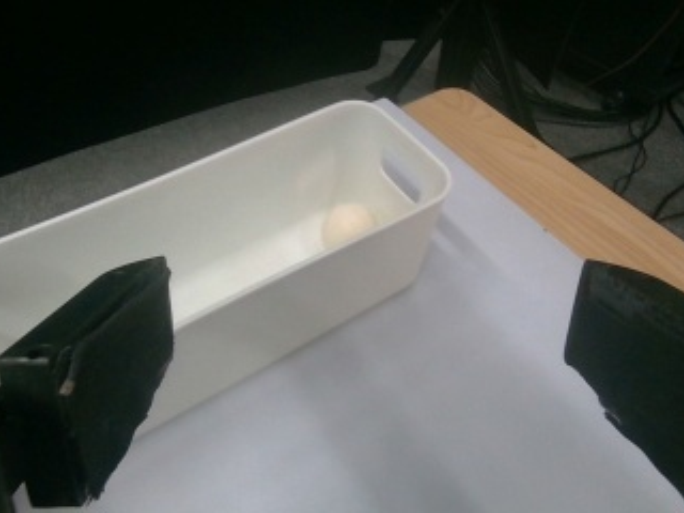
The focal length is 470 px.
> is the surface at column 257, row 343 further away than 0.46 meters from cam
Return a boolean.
false
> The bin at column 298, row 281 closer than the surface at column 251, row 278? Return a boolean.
true
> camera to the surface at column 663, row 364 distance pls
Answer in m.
Its depth is about 0.071 meters.
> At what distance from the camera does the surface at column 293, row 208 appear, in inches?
Around 13.0 inches.
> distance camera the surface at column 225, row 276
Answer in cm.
It's about 32.7 centimeters away.
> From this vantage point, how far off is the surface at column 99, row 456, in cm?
6.4 centimeters or so.
